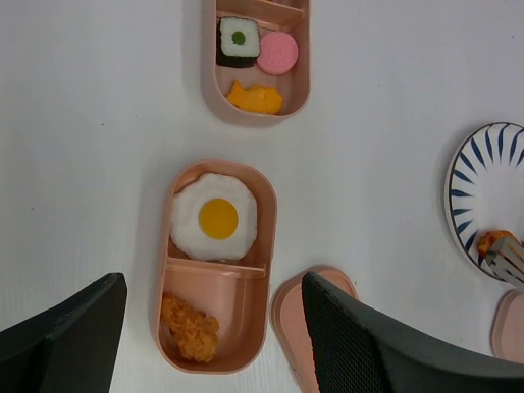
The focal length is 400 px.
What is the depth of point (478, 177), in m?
0.490
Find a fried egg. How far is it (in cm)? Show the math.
Pixel: (215, 210)
Endpoints: (213, 173), (213, 259)
Span in the image = 259 - 173 = 86 px
Real span: about 8.3 cm
Depth = focal length * real span / span in the image = 400 * 8.3 / 86 = 38.6 cm
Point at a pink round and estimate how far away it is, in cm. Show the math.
Pixel: (278, 56)
Endpoints: (275, 74), (282, 32)
Span in the image = sqrt((282 - 275)^2 + (74 - 32)^2) = 43 px
Real span: about 4.2 cm
Depth = focal length * real span / span in the image = 400 * 4.2 / 43 = 39.1 cm
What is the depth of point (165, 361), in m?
0.380
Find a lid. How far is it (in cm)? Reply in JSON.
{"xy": [290, 324], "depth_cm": 41.1}
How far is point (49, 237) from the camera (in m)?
0.356
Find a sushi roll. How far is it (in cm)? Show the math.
Pixel: (238, 34)
Endpoints: (238, 67), (239, 19)
Span in the image = sqrt((239 - 238)^2 + (67 - 19)^2) = 48 px
Real span: about 4.5 cm
Depth = focal length * real span / span in the image = 400 * 4.5 / 48 = 37.5 cm
